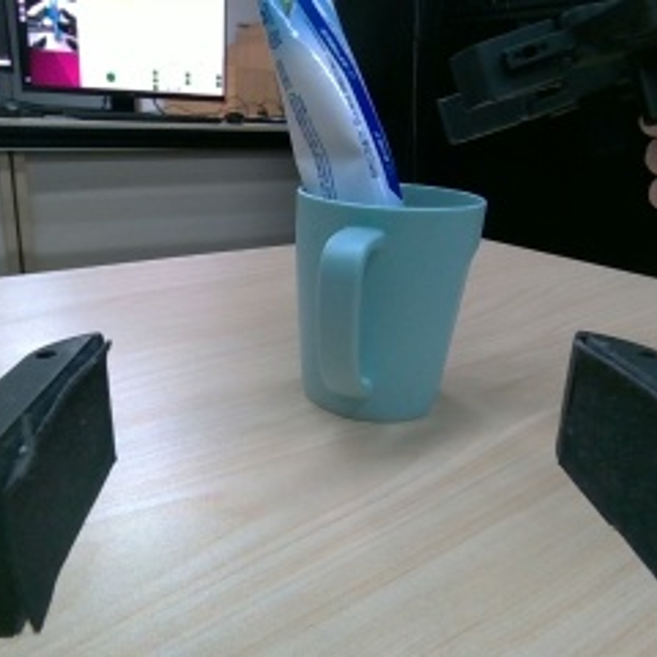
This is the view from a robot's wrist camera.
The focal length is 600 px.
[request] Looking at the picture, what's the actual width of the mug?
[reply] Around 7.0 centimetres.
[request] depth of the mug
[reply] Around 24.0 centimetres.
